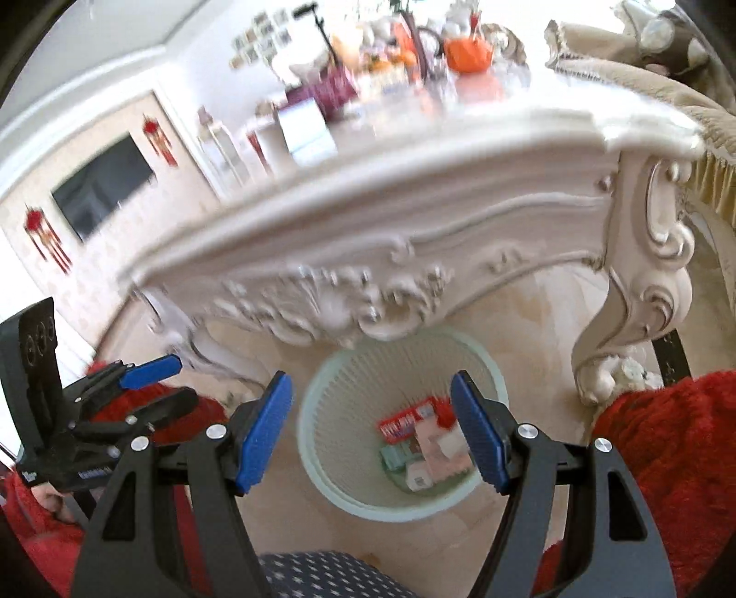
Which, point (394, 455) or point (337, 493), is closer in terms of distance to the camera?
point (337, 493)

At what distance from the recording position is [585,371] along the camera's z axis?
0.345 m

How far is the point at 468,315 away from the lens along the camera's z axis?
61.1cm

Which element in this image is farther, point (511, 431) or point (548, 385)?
point (548, 385)

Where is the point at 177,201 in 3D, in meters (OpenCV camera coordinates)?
(-2.295, -1.187, 2.587)

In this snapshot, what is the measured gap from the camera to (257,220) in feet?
0.619

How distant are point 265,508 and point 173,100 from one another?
13.311 ft

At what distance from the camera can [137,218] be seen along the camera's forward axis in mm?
2096

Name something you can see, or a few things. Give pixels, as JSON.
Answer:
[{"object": "star-patterned cushion", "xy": [322, 575]}, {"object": "tabletop", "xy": [399, 117]}, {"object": "trash", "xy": [419, 442]}]

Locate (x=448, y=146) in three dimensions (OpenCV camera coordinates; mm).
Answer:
(44, -91, 142)

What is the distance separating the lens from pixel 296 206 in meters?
0.176

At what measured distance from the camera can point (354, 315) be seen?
0.296 m

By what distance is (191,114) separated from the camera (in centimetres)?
241.7

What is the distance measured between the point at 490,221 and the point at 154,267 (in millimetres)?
383

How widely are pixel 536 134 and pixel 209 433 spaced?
0.707 ft

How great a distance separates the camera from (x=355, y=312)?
0.961 feet

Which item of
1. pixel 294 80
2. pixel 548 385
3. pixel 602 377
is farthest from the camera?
pixel 294 80

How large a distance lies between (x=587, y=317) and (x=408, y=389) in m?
0.423
